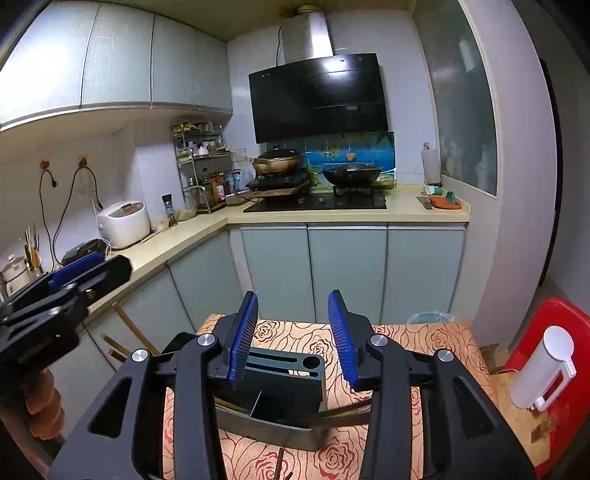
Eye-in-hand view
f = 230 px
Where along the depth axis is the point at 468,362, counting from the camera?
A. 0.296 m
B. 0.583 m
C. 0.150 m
A
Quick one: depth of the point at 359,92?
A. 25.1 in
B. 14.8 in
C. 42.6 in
C
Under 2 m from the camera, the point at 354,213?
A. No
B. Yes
B
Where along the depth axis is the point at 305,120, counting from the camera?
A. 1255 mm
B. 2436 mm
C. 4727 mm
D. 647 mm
A
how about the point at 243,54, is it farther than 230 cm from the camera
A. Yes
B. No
B
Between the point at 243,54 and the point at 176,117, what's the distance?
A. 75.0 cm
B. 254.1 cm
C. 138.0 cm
A
